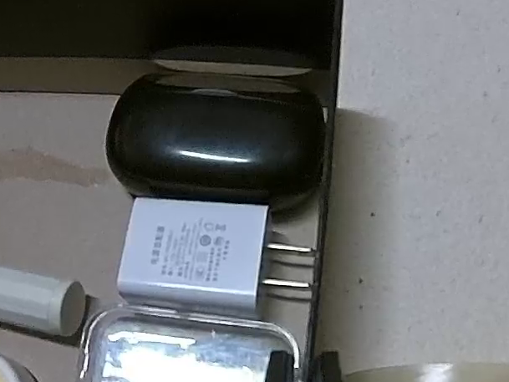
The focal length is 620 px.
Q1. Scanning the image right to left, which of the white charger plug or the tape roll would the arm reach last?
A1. the white charger plug

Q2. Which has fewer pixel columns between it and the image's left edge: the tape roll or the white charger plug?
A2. the white charger plug

